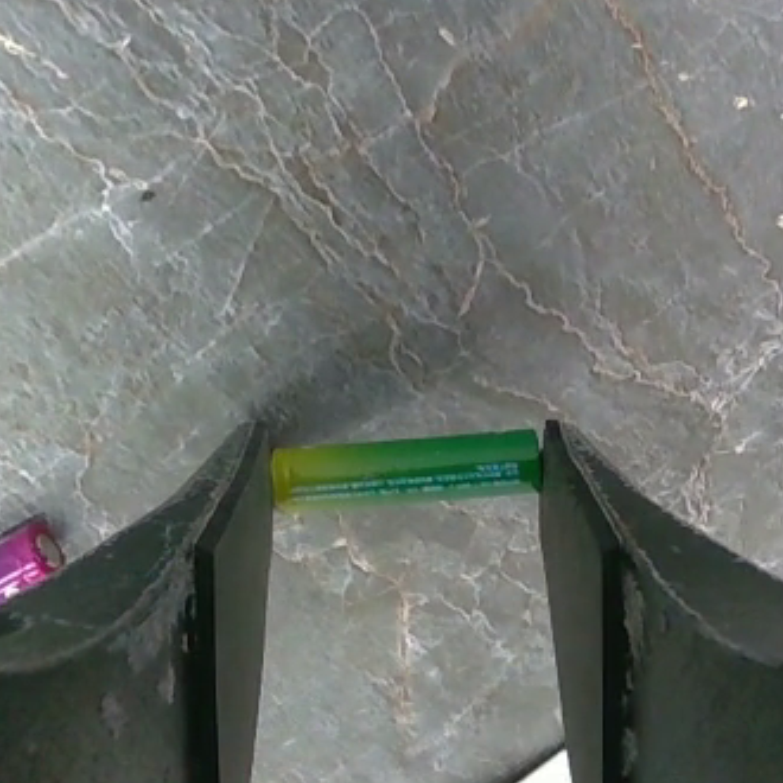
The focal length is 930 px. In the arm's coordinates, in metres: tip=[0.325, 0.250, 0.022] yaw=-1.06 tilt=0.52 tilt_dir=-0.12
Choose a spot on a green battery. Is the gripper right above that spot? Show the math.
Green battery: at (485, 461)
Going straight down, the gripper lands at: (387, 408)
Offset right in the image ≈ 0.013 m
Offset up in the image ≈ -0.006 m
Image right, in the arm's axes = (cos(yaw), sin(yaw)) = (cos(-1.06), sin(-1.06)) = (0.489, -0.872)
Image up, in the arm's axes = (-sin(yaw), cos(yaw)) = (0.872, 0.489)
Move = offset right · image right + offset up · image up = 0.013 · (0.489, -0.872) + (-0.006) · (0.872, 0.489) = (0.001, -0.014) m
New position = tip + move = (0.325, 0.250) + (0.001, -0.014) = (0.326, 0.236) m
Length of the move = √(0.001² + (-0.014)²) = 0.014 m
Lined up (within 0.02 m)? 0.014 < 0.02, so yes
